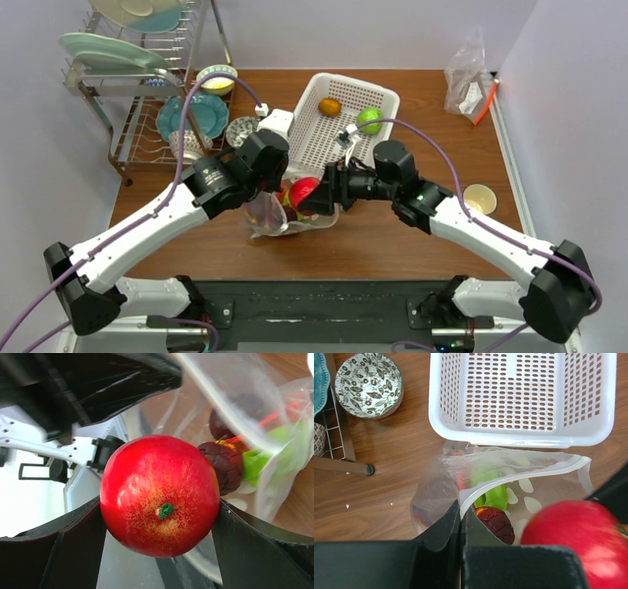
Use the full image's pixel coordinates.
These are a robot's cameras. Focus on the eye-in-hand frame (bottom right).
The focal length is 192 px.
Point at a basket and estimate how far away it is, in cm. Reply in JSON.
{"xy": [520, 440], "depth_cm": 26.8}
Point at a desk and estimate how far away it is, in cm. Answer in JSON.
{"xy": [387, 490], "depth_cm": 37.3}
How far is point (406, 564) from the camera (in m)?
0.032
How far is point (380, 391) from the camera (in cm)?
37.0
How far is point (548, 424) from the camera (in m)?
0.373
